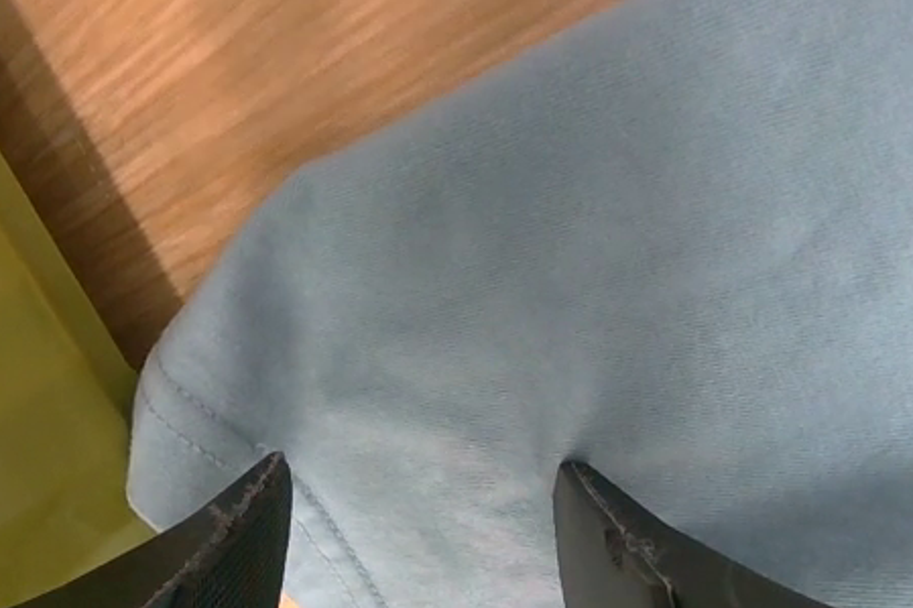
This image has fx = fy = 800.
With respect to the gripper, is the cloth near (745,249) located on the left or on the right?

For the cloth, it's right.

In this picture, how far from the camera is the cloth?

Roughly 12.0 cm from the viewpoint.

